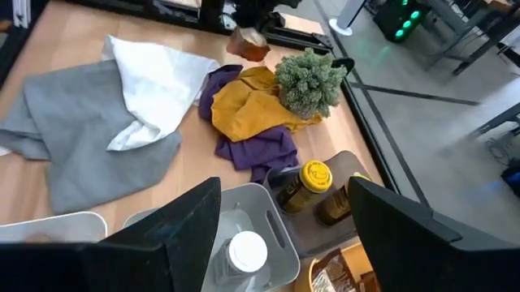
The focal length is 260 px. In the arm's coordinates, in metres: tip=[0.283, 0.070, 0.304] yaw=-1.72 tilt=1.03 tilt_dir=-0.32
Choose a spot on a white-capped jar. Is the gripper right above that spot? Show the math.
White-capped jar: at (240, 256)
Where the gripper would land: (202, 289)
Error right in the picture ≈ 0.031 m
Error up in the picture ≈ 0.026 m
Picture right, in the arm's axes = (cos(yaw), sin(yaw)) = (cos(-1.72), sin(-1.72)) = (-0.149, -0.989)
Picture up, in the arm's axes = (-sin(yaw), cos(yaw)) = (0.989, -0.149)
Move = error right × picture right + error up × picture up = 0.031 × (-0.149, -0.989) + 0.026 × (0.989, -0.149) = (0.021, -0.035) m
New position = tip + move = (0.283, 0.070) + (0.021, -0.035) = (0.304, 0.035) m
Length of the move = √(0.021² + (-0.035)²) = 0.041 m
Lined up (within 0.02 m)? 0.041 ≥ 0.02, so no
